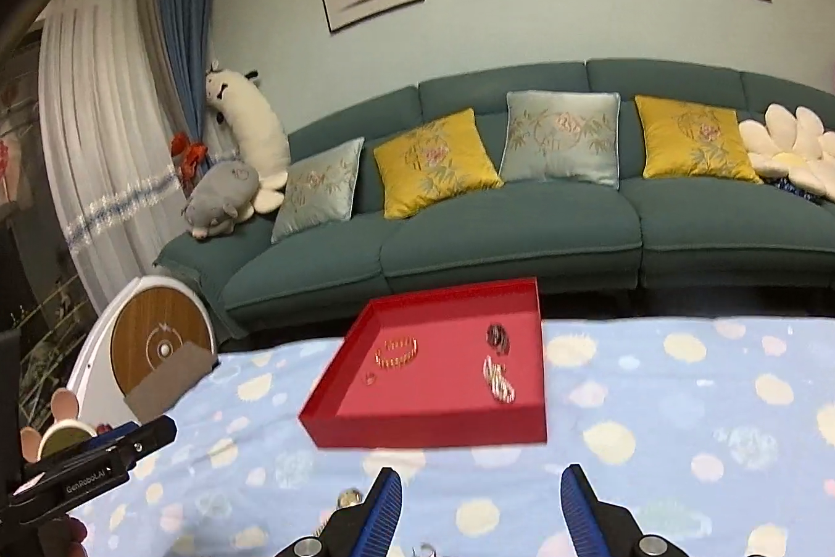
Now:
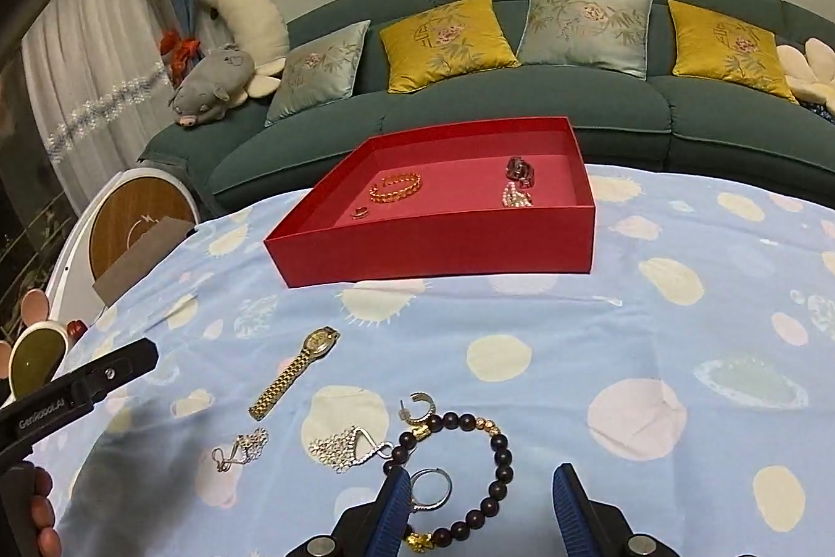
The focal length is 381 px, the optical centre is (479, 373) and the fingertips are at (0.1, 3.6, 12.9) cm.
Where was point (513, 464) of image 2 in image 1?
out of view
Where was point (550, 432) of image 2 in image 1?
out of view
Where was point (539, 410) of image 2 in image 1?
[504, 555]
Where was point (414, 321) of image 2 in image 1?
[419, 489]
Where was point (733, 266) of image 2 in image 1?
[666, 419]
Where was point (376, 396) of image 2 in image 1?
[395, 544]
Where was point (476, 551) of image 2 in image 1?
out of view
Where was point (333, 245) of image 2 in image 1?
[352, 422]
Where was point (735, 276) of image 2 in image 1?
[666, 428]
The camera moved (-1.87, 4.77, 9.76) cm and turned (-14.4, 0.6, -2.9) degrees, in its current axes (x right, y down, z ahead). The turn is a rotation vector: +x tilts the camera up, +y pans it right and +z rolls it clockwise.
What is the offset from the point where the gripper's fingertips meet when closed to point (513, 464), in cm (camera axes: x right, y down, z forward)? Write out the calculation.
Same point in image 1: out of view, so can't triangulate
Depth by eye ≈ 16.7 cm
Right of the camera = (x - centre x) × depth / focal length = (513 - 479) × 16.7 / 381 = 1.5 cm
Down from the camera = (y - centre y) × depth / focal length = (464 - 373) × 16.7 / 381 = 4.0 cm
Offset = (right, down, depth) - fingertips = (1.5, 4.0, 16.7) - (0.1, 3.6, 12.9) = (1.4, 0.4, 3.8) cm
Between the fingers? no
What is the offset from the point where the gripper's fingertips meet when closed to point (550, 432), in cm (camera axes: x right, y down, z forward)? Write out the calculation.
Same point in image 1: out of view, so can't triangulate
Depth by eye ≈ 17.4 cm
Right of the camera = (x - centre x) × depth / focal length = (550 - 479) × 17.4 / 381 = 3.2 cm
Down from the camera = (y - centre y) × depth / focal length = (432 - 373) × 17.4 / 381 = 2.7 cm
Offset = (right, down, depth) - fingertips = (3.2, 2.7, 17.4) - (0.1, 3.6, 12.9) = (3.1, -0.9, 4.5) cm
Between the fingers? no
